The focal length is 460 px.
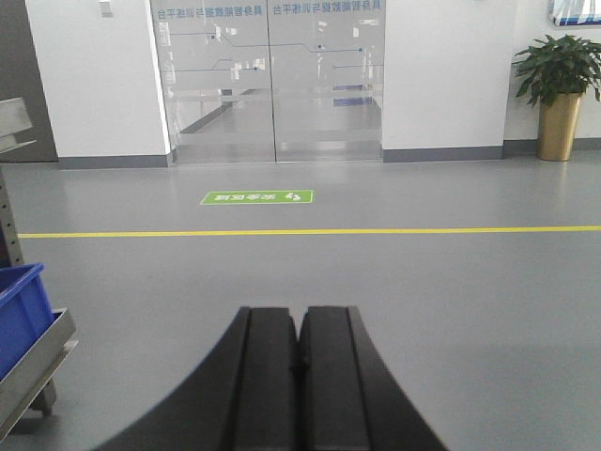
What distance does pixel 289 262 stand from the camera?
7.112ft

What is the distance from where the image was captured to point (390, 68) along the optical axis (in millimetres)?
3587

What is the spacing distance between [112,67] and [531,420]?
11.690 feet

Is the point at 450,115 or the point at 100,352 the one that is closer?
the point at 100,352

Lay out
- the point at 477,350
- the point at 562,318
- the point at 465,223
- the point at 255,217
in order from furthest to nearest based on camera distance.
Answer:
the point at 255,217 > the point at 465,223 > the point at 562,318 > the point at 477,350

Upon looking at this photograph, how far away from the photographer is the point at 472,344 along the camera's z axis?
1.554m

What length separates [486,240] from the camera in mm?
2304

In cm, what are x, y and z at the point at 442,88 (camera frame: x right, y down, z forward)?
(117.6, -89.8, 361.4)

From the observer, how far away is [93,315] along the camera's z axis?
1822mm

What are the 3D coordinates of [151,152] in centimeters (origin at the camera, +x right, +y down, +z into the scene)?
(-113.8, -43.4, 385.5)

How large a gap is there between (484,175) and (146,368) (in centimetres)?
268.2

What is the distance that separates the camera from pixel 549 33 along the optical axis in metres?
3.582

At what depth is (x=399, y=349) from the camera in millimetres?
1548

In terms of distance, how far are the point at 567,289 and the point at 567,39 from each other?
2.380 meters

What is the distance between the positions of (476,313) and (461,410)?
509mm

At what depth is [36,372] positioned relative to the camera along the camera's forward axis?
3.499 ft

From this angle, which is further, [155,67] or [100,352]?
[155,67]
